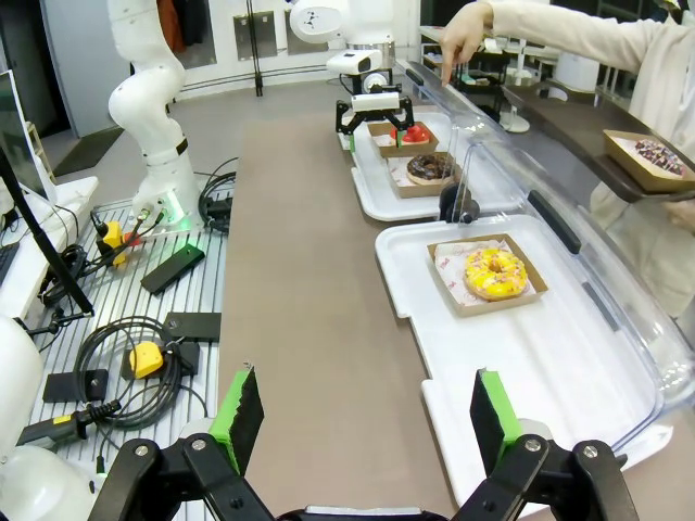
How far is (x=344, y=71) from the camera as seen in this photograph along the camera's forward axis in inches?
23.52

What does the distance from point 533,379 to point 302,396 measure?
0.284 meters

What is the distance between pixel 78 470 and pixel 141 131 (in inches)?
27.61

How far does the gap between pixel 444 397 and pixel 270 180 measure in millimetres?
575

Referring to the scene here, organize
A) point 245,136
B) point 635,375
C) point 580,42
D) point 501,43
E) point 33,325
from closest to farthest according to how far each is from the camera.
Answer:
point 635,375 → point 580,42 → point 33,325 → point 245,136 → point 501,43

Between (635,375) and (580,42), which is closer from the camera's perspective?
(635,375)

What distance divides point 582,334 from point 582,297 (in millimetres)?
75

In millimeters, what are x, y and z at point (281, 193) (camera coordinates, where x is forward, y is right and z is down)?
(764, -133, -150)

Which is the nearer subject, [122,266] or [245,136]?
[122,266]

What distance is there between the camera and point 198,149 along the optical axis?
2755mm

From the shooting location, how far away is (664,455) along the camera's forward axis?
0.338 meters

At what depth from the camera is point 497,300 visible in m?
0.521

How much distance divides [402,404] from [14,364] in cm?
41.1

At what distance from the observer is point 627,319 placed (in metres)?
0.272

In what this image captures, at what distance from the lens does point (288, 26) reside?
3360 millimetres

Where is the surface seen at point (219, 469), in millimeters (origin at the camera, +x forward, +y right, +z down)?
(84, -31, 49)

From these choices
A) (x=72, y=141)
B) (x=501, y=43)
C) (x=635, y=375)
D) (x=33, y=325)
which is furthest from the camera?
(x=72, y=141)

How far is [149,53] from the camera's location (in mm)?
669

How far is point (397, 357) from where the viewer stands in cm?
48.2

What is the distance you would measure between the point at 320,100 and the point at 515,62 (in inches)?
72.25

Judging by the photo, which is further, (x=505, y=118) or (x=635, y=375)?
(x=505, y=118)

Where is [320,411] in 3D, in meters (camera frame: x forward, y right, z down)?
(0.432, -0.032, 0.164)

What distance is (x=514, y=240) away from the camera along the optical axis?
62.2cm
